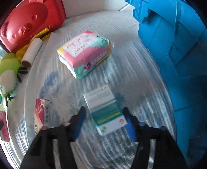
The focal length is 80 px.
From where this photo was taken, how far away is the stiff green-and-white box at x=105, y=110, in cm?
9.4cm, roughly.
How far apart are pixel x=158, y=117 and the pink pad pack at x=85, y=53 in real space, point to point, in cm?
My estimate is 17.6cm.
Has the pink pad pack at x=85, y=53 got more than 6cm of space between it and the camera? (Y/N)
Y
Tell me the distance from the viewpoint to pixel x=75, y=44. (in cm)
12.0cm.
